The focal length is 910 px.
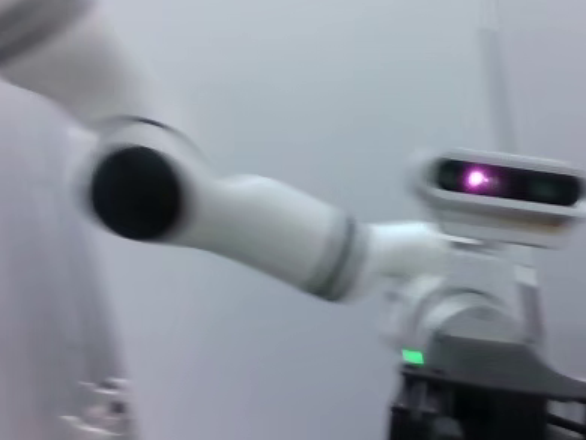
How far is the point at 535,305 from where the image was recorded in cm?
80.2

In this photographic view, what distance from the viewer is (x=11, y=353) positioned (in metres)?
2.498

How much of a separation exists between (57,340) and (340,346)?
2.184 meters

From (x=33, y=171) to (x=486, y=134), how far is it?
223.2 cm

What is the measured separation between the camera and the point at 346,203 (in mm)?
819

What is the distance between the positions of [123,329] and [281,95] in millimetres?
276

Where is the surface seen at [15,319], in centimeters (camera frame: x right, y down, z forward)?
(-74.7, 26.8, 255.9)

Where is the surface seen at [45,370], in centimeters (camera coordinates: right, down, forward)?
(-71.8, 43.8, 275.2)

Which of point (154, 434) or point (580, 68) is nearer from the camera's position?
point (580, 68)

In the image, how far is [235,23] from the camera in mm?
804

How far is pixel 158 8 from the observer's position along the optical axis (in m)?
0.813

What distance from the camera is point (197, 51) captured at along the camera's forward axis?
81.6 centimetres

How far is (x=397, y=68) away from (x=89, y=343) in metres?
2.573

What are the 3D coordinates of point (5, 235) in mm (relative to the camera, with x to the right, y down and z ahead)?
(-770, 39, 2536)

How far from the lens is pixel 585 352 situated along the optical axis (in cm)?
80.0

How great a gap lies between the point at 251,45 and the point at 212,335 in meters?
0.277

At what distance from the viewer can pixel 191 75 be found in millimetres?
822

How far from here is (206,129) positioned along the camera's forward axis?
0.831 meters

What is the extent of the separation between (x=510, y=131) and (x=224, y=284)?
0.300 meters
